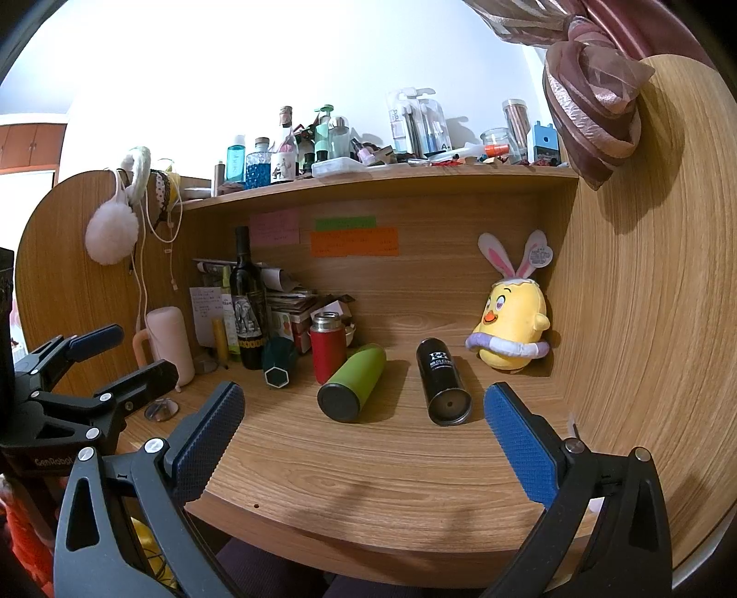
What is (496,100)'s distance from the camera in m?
0.490

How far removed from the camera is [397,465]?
30.2cm

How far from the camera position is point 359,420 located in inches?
15.73

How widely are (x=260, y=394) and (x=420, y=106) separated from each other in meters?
0.665

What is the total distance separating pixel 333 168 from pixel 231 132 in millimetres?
545

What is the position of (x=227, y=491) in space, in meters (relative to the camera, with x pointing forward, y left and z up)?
(0.248, 0.155, -0.215)

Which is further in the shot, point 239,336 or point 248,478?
point 239,336

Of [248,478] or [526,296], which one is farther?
[526,296]

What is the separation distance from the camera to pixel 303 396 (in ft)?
1.548

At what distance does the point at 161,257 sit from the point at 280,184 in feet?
1.065

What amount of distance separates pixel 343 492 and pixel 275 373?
0.271 m

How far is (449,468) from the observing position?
285mm

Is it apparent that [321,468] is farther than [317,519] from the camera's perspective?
Yes

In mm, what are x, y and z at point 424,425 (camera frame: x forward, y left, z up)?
(377, -89, -175)

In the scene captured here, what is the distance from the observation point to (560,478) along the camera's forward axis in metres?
0.053

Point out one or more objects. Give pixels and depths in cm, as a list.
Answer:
- yellow chick plush [514,329]: 45.0 cm
- black cup [443,382]: 37.6 cm
- green cup [353,383]: 39.6 cm
- pink mug [168,343]: 44.5 cm
- red cup [327,346]: 48.0 cm
- cluttered shelf [383,177]: 38.8 cm

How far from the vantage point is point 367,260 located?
0.656 metres

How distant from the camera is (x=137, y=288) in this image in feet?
1.456
